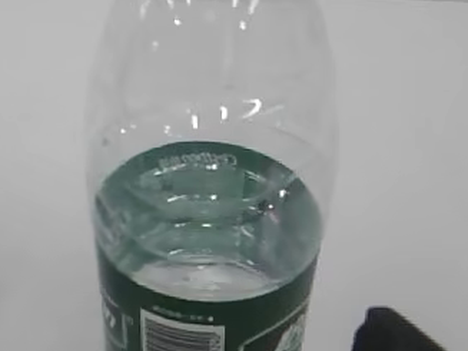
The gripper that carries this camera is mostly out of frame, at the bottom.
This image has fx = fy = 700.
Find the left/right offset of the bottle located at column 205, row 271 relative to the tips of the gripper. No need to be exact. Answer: Right: 10 mm
